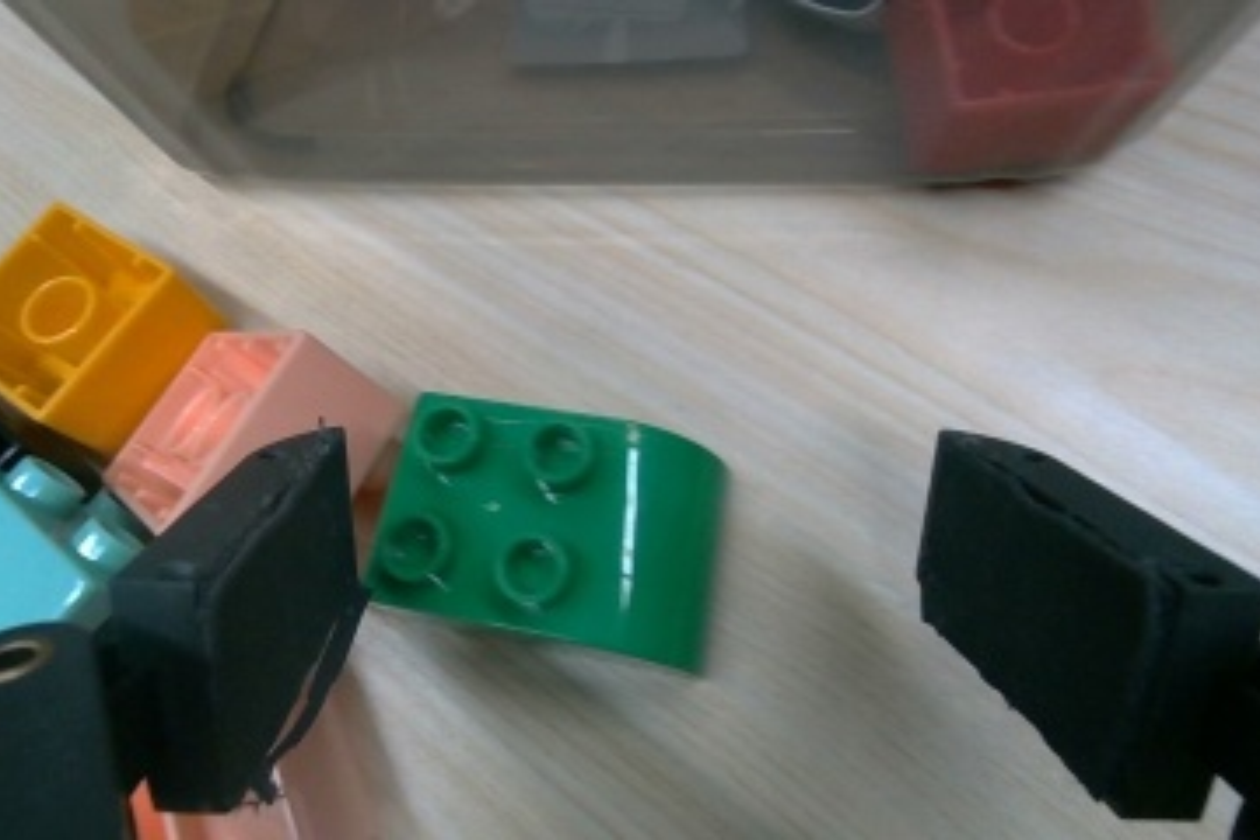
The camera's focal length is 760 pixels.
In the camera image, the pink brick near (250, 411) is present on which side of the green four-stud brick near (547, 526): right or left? Left.
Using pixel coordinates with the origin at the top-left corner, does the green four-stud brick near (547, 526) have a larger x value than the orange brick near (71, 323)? Yes.
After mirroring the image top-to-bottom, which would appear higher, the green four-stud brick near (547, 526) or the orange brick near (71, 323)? The green four-stud brick.
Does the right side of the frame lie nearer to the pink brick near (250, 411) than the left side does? No.
